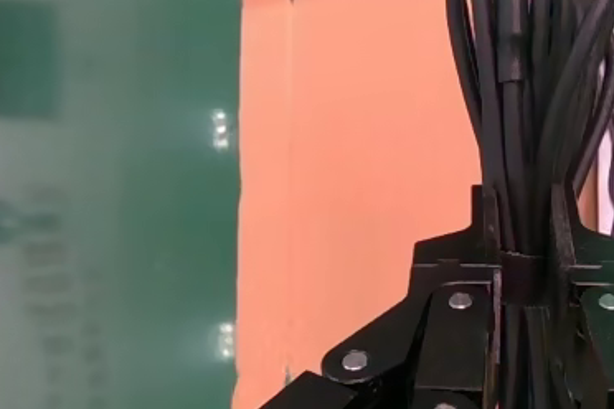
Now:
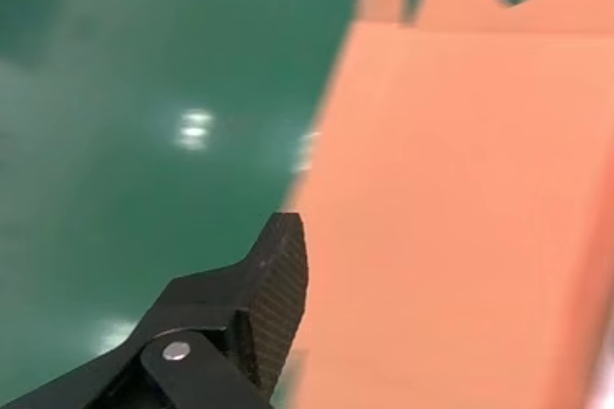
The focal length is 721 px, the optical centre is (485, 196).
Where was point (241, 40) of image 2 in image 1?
[166, 52]
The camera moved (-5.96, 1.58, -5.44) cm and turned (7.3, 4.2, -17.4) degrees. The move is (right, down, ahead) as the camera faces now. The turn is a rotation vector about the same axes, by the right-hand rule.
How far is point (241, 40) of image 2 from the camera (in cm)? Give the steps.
Match in image 1: (166, 52)
Lens distortion: small
Corrected for the turn = (166, 52) rotated by (-7.3, -4.2, 17.4) degrees = (156, 44)
Shift in x = 156 - 241 = -85 px
Pixels from centre = 156 - 485 = -329 px
Depth = (focal length * move right - pixels from centre * move ahead) / shift = (721 * (-5.96) - (-329) * (-5.44)) / (-85) = (-4297.16 - 1789.76) / (-85) = -6086.92 / (-85) = 71.6 cm
